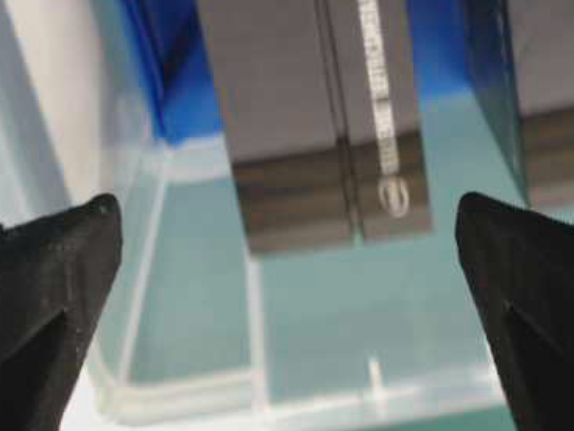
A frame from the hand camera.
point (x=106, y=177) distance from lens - 11 inches
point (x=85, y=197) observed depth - 10 inches
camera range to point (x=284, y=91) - 10 inches
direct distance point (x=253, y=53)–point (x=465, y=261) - 4 inches
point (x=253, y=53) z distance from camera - 10 inches
